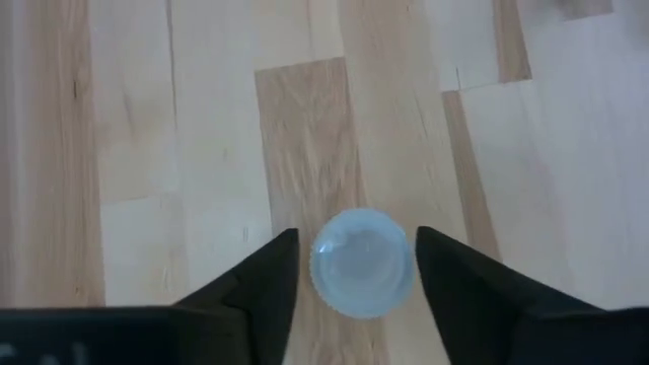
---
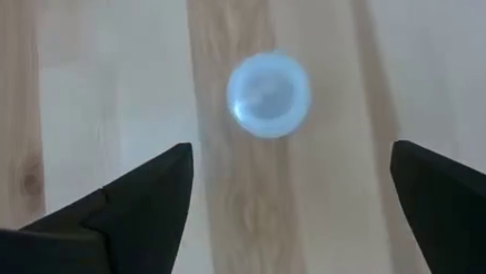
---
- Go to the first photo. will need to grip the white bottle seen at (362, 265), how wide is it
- 3.0cm.
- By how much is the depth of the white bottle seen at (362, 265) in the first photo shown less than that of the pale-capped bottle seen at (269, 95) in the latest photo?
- 3.8cm.
